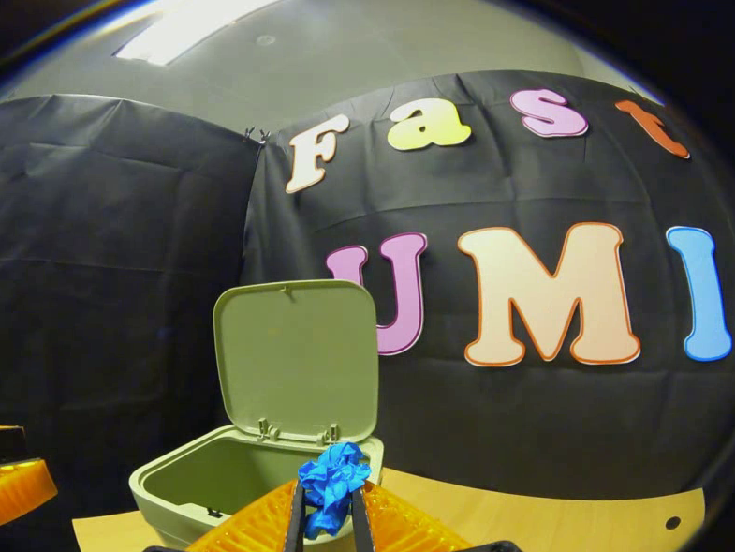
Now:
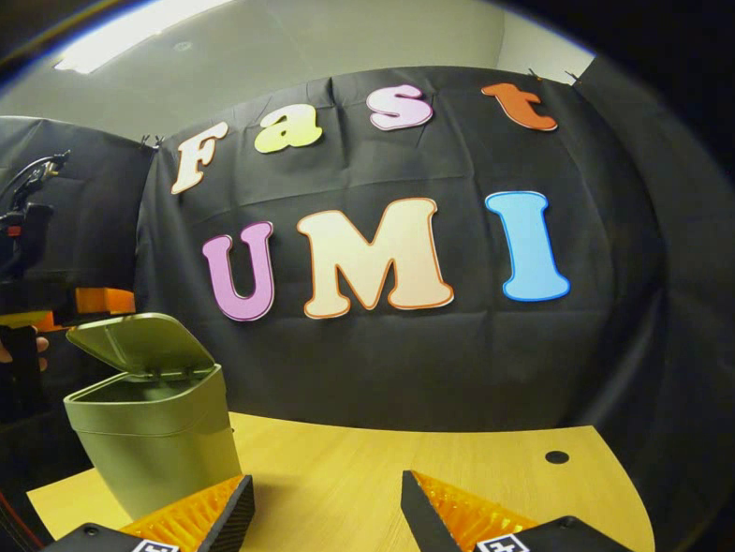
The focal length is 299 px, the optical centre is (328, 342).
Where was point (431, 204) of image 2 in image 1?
[616, 233]
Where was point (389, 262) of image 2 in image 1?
[574, 302]
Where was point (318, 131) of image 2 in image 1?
[466, 130]
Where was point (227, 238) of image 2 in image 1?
[360, 250]
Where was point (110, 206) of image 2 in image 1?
[211, 202]
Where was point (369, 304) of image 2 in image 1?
[548, 353]
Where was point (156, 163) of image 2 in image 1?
[264, 158]
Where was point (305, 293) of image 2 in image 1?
[467, 331]
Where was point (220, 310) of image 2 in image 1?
hidden
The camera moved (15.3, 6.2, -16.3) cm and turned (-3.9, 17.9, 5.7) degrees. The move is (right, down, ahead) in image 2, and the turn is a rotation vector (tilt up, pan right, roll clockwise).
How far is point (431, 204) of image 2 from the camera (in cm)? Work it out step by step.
Match in image 1: (616, 233)
Lens distortion: too large to triangulate
Depth by eye ≈ 63.9 cm
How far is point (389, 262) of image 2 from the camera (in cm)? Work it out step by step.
Match in image 1: (574, 302)
Lens distortion: too large to triangulate
Depth by eye ≈ 69.6 cm
